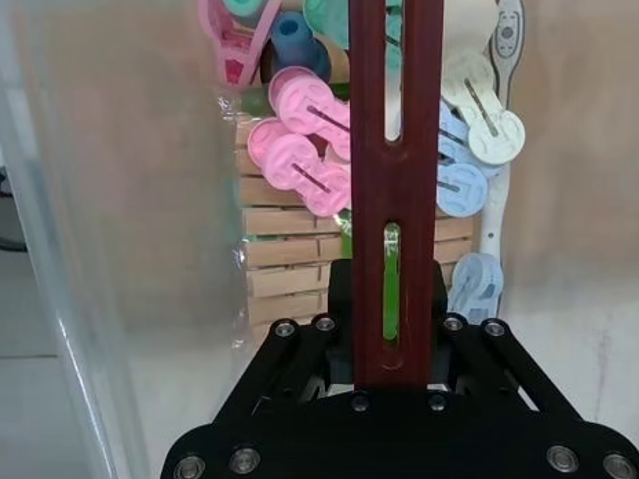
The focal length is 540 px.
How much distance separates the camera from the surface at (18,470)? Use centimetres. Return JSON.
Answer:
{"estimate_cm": 108.0}
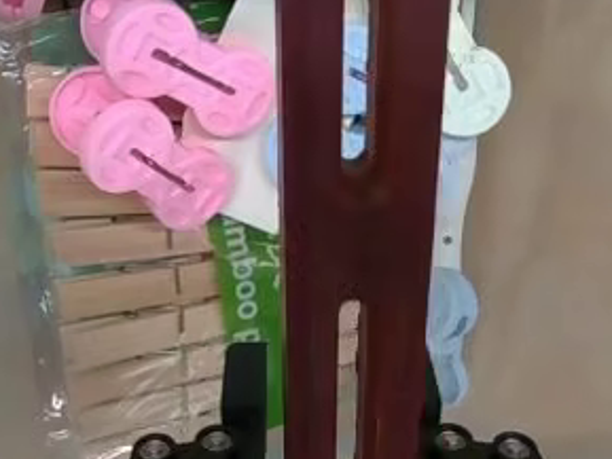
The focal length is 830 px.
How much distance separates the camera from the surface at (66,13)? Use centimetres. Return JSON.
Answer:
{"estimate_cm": 22.8}
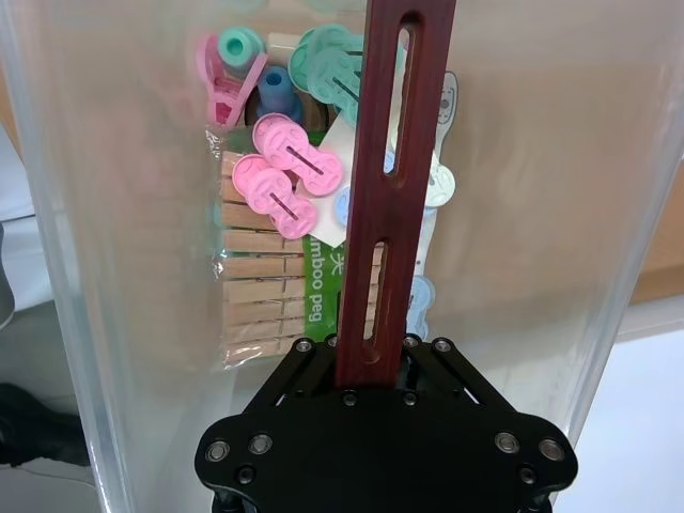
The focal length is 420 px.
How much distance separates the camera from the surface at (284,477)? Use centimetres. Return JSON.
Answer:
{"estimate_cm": 10.2}
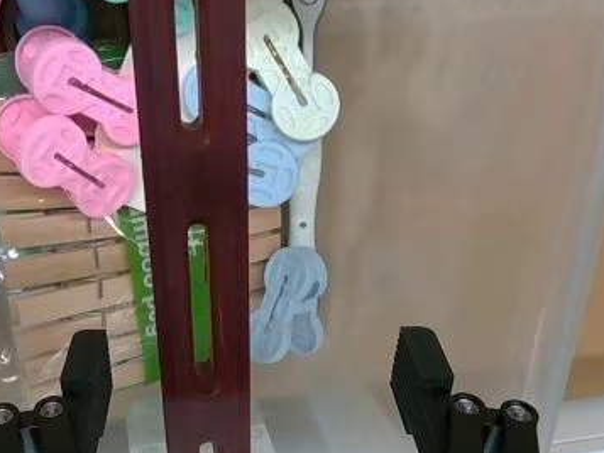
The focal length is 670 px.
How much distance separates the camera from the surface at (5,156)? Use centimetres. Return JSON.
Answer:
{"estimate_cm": 23.8}
